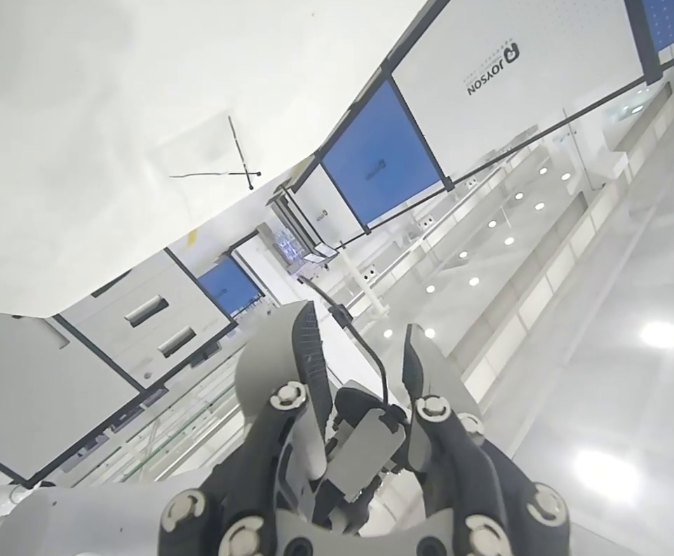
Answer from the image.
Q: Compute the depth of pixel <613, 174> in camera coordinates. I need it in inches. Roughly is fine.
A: 170 inches
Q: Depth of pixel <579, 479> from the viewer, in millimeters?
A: 2460 millimeters
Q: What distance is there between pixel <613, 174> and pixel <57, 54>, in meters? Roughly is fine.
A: 5.88 meters
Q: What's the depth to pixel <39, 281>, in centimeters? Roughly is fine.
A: 38 centimeters
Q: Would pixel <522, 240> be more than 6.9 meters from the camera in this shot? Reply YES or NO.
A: NO
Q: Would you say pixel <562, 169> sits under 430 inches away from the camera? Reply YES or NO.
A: YES
